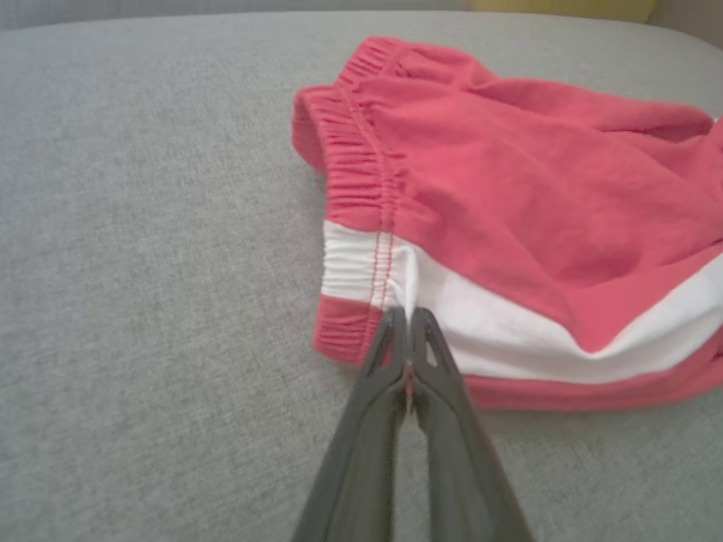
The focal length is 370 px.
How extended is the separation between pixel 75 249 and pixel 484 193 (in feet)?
0.474

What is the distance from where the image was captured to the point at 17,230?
0.473 feet

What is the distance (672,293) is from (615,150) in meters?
0.063

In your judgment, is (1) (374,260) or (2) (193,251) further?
(2) (193,251)

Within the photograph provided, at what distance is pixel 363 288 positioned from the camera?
4.10 inches

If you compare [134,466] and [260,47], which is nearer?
[134,466]

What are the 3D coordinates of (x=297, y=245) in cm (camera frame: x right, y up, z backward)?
(-2.5, 1.0, -15.0)

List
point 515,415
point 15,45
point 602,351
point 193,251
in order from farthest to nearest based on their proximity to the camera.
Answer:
1. point 15,45
2. point 193,251
3. point 515,415
4. point 602,351

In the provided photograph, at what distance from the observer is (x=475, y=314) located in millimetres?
101

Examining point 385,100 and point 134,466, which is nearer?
point 134,466

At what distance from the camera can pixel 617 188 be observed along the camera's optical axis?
13.2cm

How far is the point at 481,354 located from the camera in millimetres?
102

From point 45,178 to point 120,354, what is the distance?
89mm

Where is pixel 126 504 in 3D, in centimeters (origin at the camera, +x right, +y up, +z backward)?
(-6.3, -6.3, -10.1)

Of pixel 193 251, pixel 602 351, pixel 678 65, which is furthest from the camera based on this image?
pixel 678 65

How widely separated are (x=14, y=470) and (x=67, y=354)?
0.033 m

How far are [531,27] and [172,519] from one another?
0.415 metres

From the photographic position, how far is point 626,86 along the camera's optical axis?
26.6 cm

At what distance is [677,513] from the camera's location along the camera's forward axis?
0.112m

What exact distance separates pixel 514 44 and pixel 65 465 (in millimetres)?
361

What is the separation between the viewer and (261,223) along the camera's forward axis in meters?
0.155

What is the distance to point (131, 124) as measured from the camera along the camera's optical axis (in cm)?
18.2

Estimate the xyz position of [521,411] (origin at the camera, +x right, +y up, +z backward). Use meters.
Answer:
(0.057, -0.050, -0.124)
